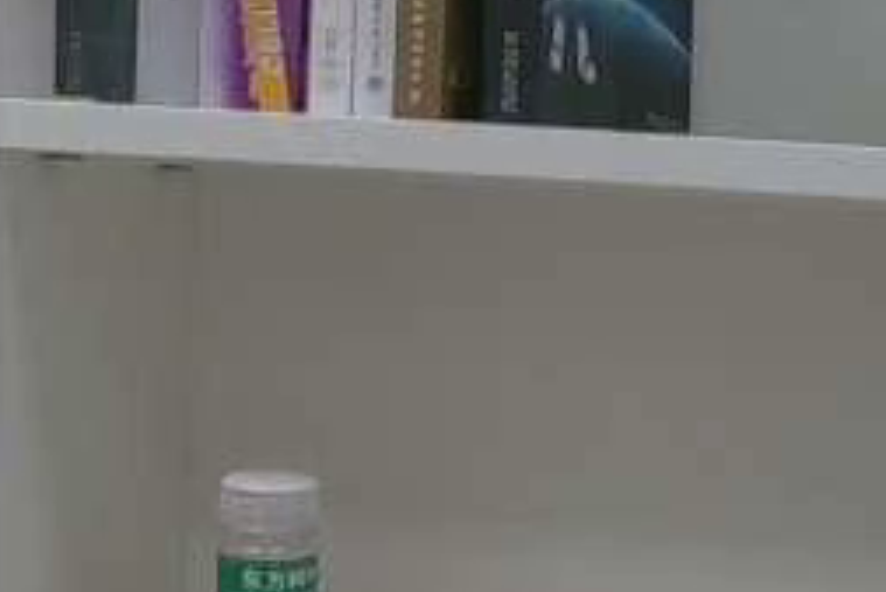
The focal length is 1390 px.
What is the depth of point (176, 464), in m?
0.722
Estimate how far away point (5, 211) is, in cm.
49.6
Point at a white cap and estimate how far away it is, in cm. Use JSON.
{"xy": [264, 506], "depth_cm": 52.4}
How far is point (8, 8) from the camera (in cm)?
48.9
